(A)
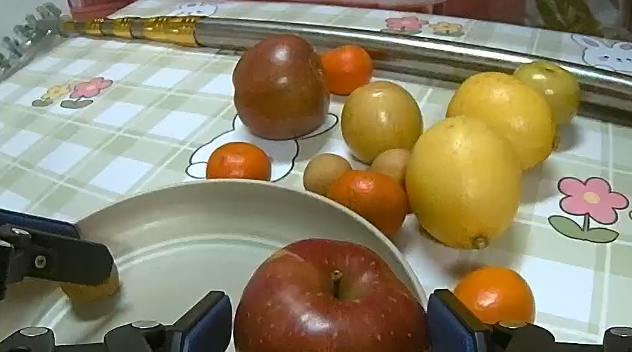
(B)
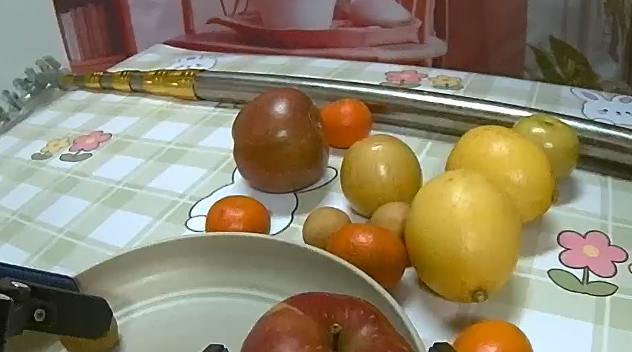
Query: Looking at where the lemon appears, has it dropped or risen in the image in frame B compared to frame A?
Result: dropped
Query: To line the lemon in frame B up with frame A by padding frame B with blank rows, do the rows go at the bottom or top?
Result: bottom
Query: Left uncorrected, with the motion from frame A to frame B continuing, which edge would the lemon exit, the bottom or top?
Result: bottom
